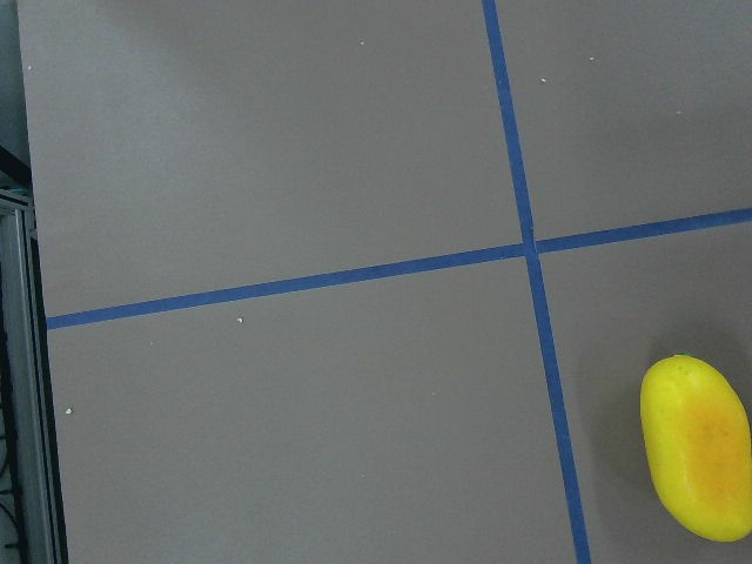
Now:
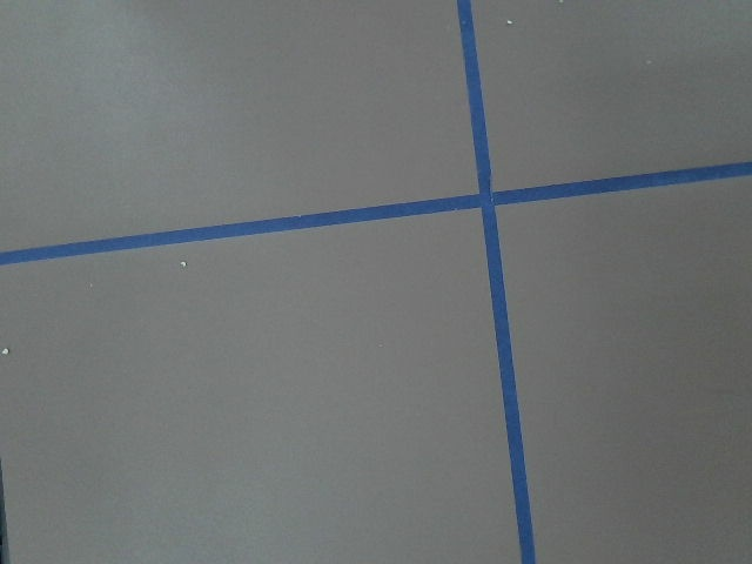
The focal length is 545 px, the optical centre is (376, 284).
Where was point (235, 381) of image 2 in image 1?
[293, 432]
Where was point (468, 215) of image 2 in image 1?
[513, 264]
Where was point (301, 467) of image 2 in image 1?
[360, 515]
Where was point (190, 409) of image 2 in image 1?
[250, 461]
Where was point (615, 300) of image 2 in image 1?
[661, 341]
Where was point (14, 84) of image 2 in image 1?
[75, 155]
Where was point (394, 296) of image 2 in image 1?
[445, 344]
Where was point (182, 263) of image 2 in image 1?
[239, 320]
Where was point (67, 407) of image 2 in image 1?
[129, 462]
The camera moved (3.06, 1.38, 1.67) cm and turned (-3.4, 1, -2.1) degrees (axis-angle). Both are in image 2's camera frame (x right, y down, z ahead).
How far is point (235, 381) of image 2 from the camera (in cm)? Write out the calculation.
Same point in image 1: (293, 432)
Lens distortion: small
With the camera's turn undone = (293, 432) rotated by (3.4, -1, 2.1) degrees = (280, 395)
Disparity in x = 280 - 235 = 45 px
Pixels from centre = 280 - 376 = -96 px
Depth = (focal length * move right - pixels from centre * move ahead) / disparity = (545 * 3.06 - (-96) * 1.67) / 45 = (1667.7 - (-160.32)) / 45 = 1828.02 / 45 = 40.6 cm
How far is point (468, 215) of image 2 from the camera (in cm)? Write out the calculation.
Same point in image 1: (513, 264)
Lens distortion: small
With the camera's turn undone = (513, 264) rotated by (3.4, -1, 2.1) degrees = (505, 237)
Disparity in x = 505 - 468 = 37 px
Pixels from centre = 505 - 376 = 129 px
Depth = (focal length * move right - pixels from centre * move ahead) / disparity = (545 * 3.06 - 129 * 1.67) / 37 = (1667.7 - 215.43) / 37 = 1452.27 / 37 = 39.3 cm
